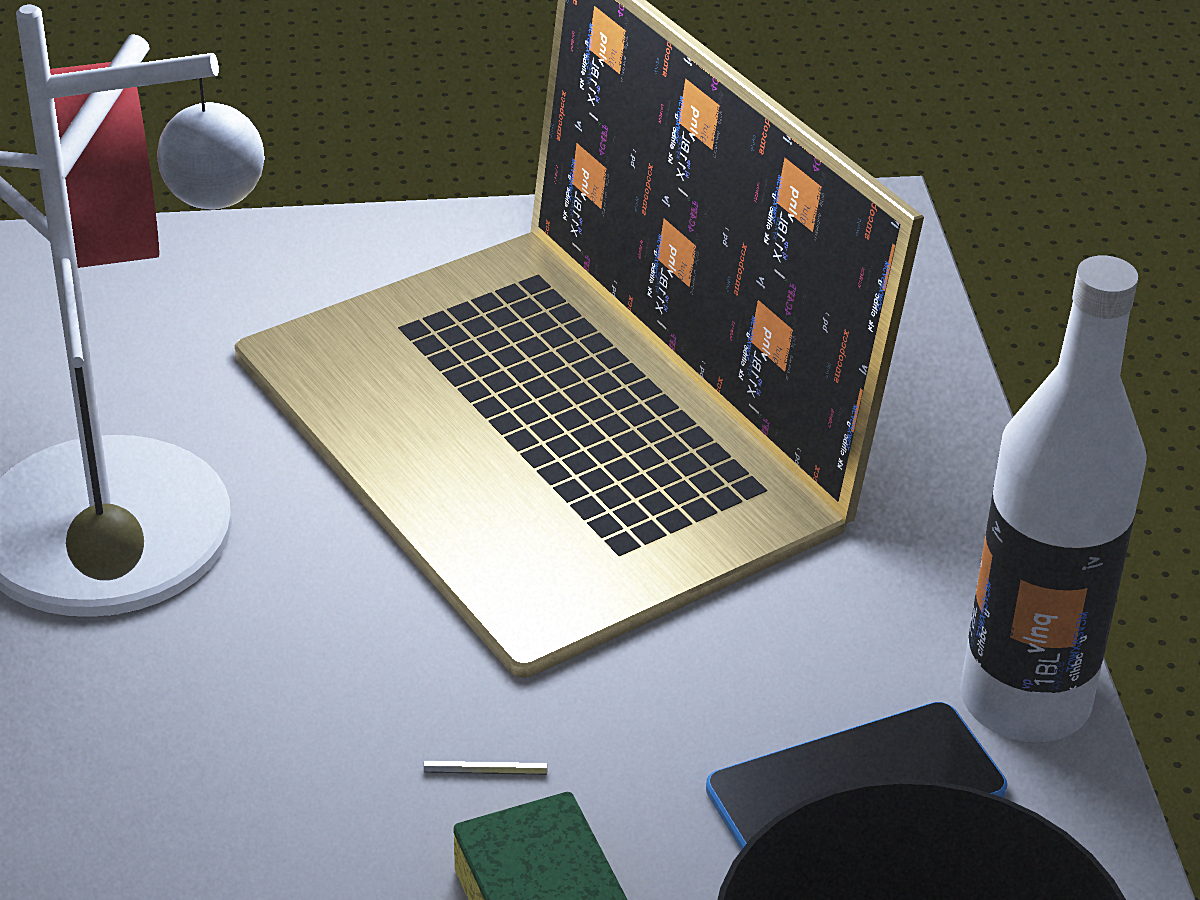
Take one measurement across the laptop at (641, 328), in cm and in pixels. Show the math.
Actual span ~ 34.8 cm
Endpoints: (418, 566), (821, 138)
Span in pixels = sqrt((821 - 418)**2 + (566 - 138)**2) = 588 px
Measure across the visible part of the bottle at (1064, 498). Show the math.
Actual span ~ 7.4 cm
Endpoints: (994, 484), (1134, 512)
Span in pixels = sqrt((1134 - 994)**2 + (512 - 484)**2) = 143 px
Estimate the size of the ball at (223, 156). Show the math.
Actual span ~ 5.6 cm
Endpoints: (157, 156), (263, 156)
Span in pixels = 263 - 157 = 106 px
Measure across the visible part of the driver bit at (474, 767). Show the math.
Actual span ~ 6.8 cm
Endpoints: (423, 766), (546, 769)
Span in pixels = sqrt((546 - 423)**2 + (769 - 766)**2) = 123 px
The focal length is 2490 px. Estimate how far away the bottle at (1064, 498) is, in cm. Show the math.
Depth = focal length * actual span / span in pixels = 2490 * 7.4 / 143 = 128.9 cm
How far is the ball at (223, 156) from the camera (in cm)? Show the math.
Depth = focal length * actual span / span in pixels = 2490 * 5.6 / 106 = 131.5 cm
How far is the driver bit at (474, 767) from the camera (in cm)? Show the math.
Depth = focal length * actual span / span in pixels = 2490 * 6.8 / 123 = 137.7 cm
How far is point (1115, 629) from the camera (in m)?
2.817
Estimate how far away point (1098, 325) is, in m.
1.242
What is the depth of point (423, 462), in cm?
155.8
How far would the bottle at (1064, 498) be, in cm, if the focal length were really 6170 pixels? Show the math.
Depth = focal length * actual span / span in pixels = 6170 * 7.4 / 143 = 319.3 cm
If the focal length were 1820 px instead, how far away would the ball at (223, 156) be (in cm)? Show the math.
Depth = focal length * actual span / span in pixels = 1820 * 5.6 / 106 = 96.2 cm
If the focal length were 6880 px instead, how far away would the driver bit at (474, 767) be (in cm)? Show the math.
Depth = focal length * actual span / span in pixels = 6880 * 6.8 / 123 = 380.4 cm
